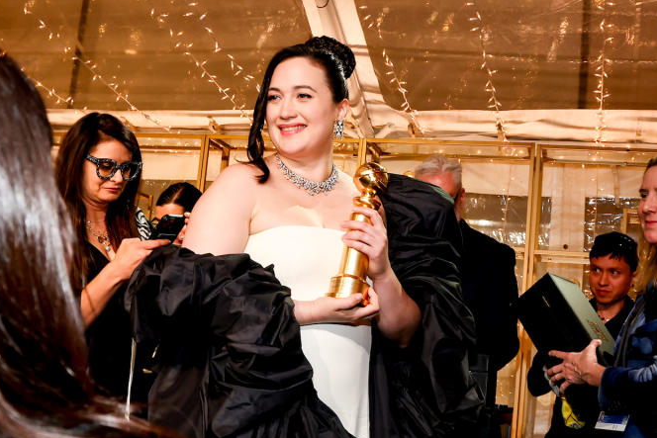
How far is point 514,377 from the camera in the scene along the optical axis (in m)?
6.60

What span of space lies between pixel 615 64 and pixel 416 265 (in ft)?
13.8

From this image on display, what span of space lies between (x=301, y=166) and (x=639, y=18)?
13.1 ft

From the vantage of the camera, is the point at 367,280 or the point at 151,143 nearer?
the point at 367,280

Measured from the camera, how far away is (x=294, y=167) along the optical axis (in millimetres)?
2266

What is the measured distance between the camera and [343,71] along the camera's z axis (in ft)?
7.71

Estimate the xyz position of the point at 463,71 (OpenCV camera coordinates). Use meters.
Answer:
(1.04, -1.14, 6.14)

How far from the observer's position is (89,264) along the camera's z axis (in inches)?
103

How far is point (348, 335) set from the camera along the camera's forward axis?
82.7 inches

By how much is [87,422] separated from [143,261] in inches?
46.7

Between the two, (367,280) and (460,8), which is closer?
(367,280)

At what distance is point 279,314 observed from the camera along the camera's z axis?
5.94 feet

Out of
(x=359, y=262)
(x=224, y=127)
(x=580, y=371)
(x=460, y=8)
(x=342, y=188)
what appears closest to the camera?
(x=359, y=262)

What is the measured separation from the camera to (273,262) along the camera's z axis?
2051mm

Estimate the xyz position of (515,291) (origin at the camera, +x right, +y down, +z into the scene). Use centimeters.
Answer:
(94, 36, 396)

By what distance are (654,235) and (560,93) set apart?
3645 mm

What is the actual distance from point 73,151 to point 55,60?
4265 mm

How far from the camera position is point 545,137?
637 cm

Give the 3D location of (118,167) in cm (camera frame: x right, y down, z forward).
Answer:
(-73, -18, 269)

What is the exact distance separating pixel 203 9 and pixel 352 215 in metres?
4.27

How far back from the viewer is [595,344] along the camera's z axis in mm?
3095

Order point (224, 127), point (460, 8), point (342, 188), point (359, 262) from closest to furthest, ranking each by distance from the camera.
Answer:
point (359, 262) → point (342, 188) → point (460, 8) → point (224, 127)
